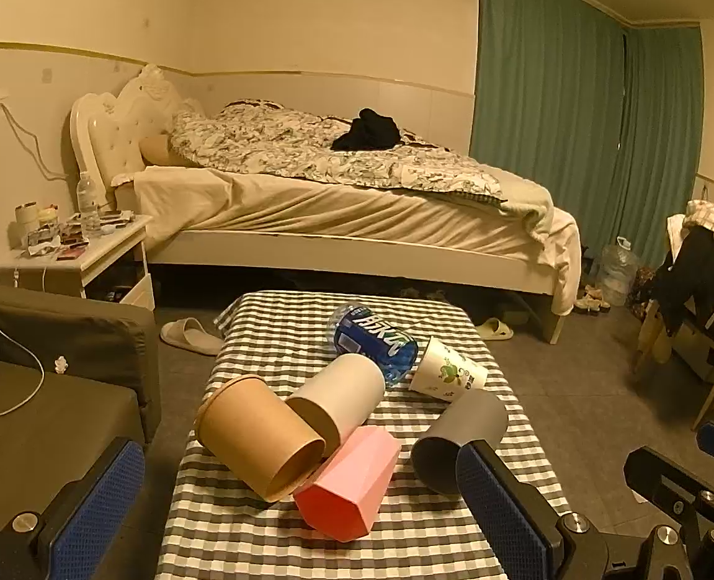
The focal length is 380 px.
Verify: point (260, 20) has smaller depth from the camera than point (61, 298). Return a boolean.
False
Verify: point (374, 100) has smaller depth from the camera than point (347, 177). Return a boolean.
False
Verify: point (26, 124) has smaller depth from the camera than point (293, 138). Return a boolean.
True
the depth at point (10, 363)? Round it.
Approx. 0.6 metres
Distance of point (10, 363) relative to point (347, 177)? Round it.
Approx. 1.2 metres
